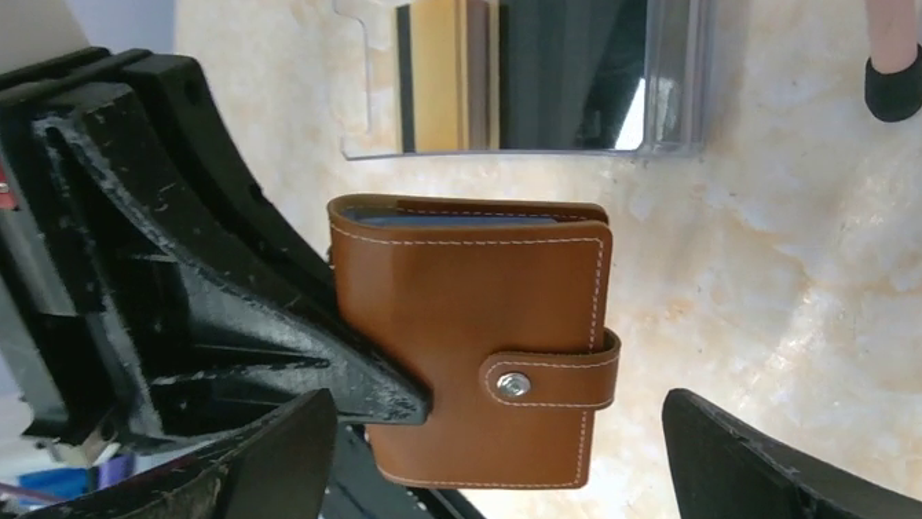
Q1. Suppose the image is rotated 180 degrees. Which of the strap at 558,380 or the black card at 571,59 would end up nearer the bottom edge?
A1. the black card

Q2. Pulling a blind down over this picture from the top, which disappears first: the black card at 571,59 or the strap at 558,380?
A2. the black card

